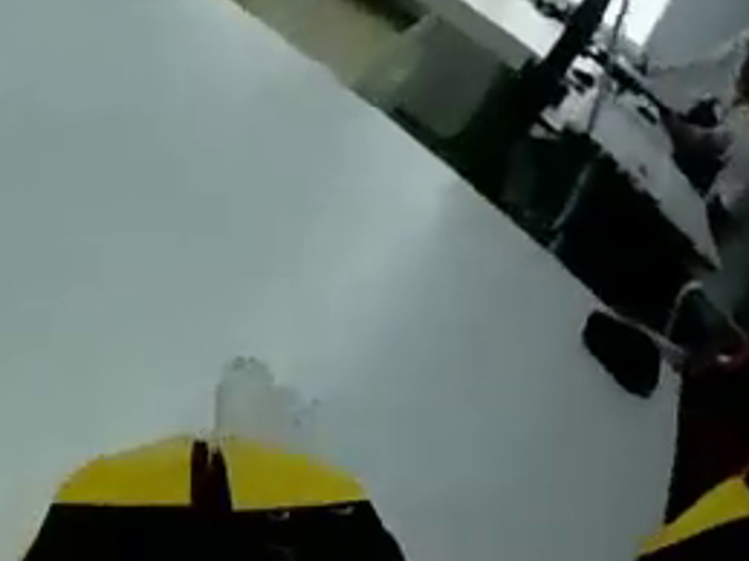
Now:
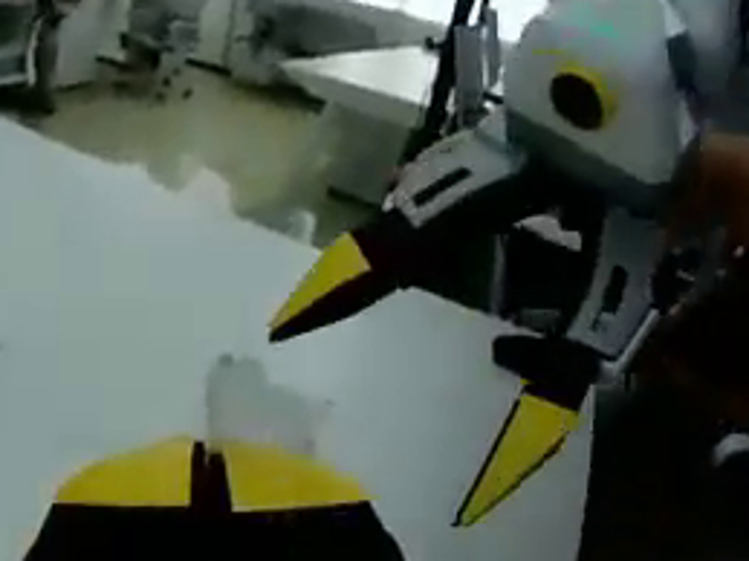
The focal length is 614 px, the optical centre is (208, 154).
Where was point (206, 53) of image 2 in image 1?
out of view
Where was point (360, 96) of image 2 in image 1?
[462, 13]
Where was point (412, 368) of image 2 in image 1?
[491, 317]
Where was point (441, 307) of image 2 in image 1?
[530, 253]
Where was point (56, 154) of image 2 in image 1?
out of view
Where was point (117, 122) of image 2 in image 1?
out of view
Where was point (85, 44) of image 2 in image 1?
out of view
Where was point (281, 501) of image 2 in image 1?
on the gripper
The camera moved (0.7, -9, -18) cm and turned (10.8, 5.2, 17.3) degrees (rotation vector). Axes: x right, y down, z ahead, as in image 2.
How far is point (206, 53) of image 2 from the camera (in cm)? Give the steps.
Match in image 1: out of view, so can't triangulate
Depth by eye ≈ 529.6 cm
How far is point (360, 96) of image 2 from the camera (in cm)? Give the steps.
Match in image 1: (462, 13)
Lens distortion: too large to triangulate
Depth by eye ≈ 220.3 cm
